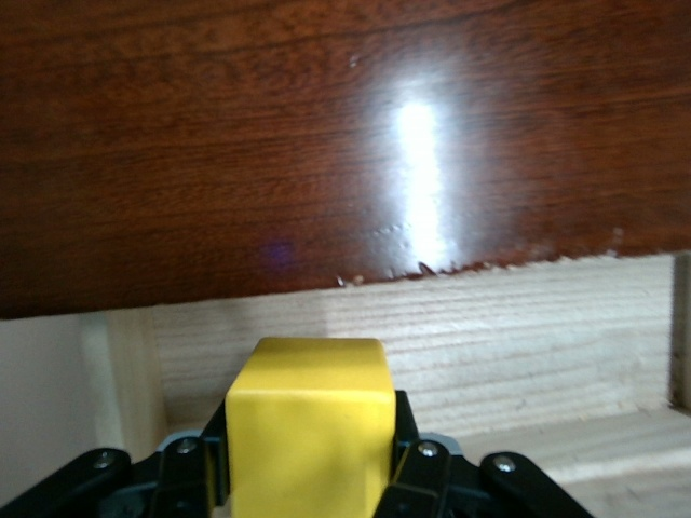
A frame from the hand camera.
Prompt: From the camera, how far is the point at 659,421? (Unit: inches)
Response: 9.9 inches

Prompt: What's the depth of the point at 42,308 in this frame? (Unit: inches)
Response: 5.0 inches

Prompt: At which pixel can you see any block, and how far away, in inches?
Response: 310,421, 5.0 inches

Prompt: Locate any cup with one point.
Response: Can't see any cup

